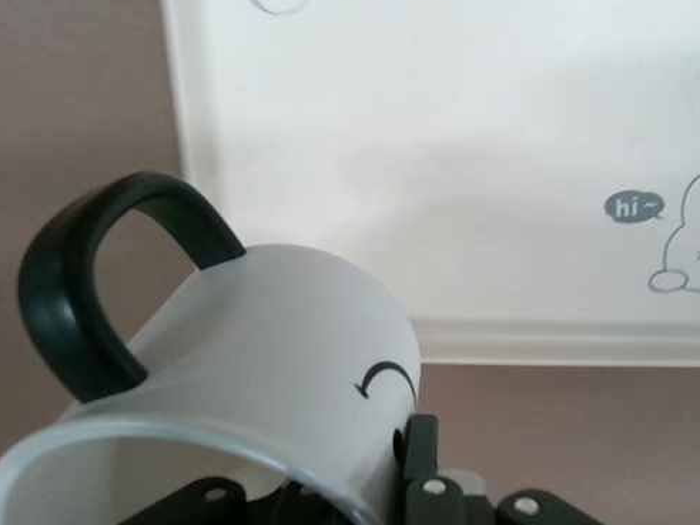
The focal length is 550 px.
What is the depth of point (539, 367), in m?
0.289
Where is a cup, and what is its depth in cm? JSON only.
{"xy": [275, 371], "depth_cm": 11.6}
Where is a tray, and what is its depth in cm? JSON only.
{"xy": [589, 130], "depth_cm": 24.3}
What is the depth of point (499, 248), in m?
0.262
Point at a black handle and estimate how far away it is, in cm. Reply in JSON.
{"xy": [76, 340], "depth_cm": 9.7}
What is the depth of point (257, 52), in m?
0.227
